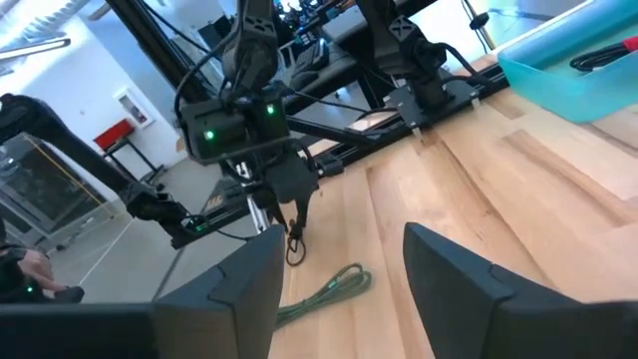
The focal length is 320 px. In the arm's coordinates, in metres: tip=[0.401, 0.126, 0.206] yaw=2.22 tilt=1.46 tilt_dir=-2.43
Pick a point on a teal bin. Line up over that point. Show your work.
Teal bin: pixel (583, 96)
Spot straight below the gripper: below the picture
Gap right in the picture ≈ 0.247 m
Gap up in the picture ≈ 0.284 m
Picture right, in the arm's axes = (cos(yaw), sin(yaw)) = (cos(2.22), sin(2.22)) = (-0.605, 0.797)
Picture up, in the arm's axes = (-sin(yaw), cos(yaw)) = (-0.797, -0.605)
Move = gap right × picture right + gap up × picture up = 0.247 × (-0.605, 0.797) + 0.284 × (-0.797, -0.605) = (-0.376, 0.025) m
Target = tip + move = (0.401, 0.126) + (-0.376, 0.025) = (0.025, 0.151) m
Length of the move = √((-0.376)² + 0.025²) = 0.377 m
Already lined up (within 0.02 m)? 0.377 ≥ 0.02, so no
